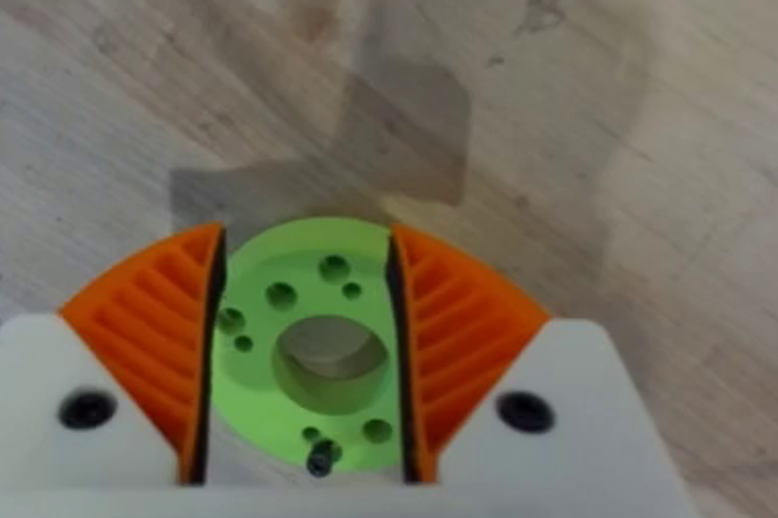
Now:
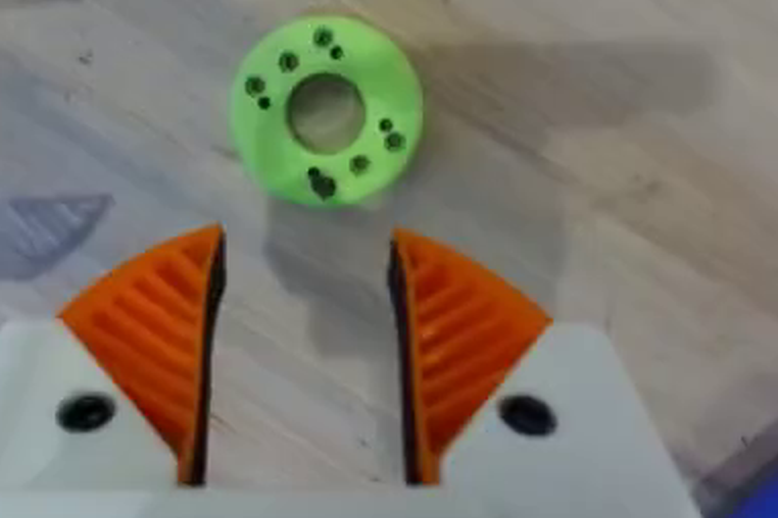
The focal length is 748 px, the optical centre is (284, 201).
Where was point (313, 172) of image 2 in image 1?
[310, 432]
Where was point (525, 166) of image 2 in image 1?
hidden
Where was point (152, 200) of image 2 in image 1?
hidden
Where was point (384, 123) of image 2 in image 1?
hidden
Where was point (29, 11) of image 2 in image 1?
out of view
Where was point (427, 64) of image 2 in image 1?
hidden
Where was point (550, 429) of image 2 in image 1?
on the gripper
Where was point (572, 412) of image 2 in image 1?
on the gripper
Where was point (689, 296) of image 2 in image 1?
out of view
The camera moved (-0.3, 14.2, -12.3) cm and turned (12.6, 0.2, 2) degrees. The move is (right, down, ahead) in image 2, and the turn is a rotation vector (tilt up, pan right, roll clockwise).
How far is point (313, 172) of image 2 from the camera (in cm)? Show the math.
In image 1: (310, 432)
Lens distortion: small
With the camera's turn undone = (310, 432) rotated by (-12.6, -0.2, -2) degrees = (322, 627)
Shift in y = 627 - 172 = 455 px
Pixels from centre = 627 - 201 = 426 px
Depth = (focal length * move down - pixels from centre * move ahead) / shift = (748 * 14.2 - 426 * (-12.3)) / 455 = (10621.6 - (-5239.8)) / 455 = 15861.4 / 455 = 34.9 cm
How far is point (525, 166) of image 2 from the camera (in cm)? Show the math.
In image 1: hidden, so can't triangulate
Estimated depth: about 35.7 cm
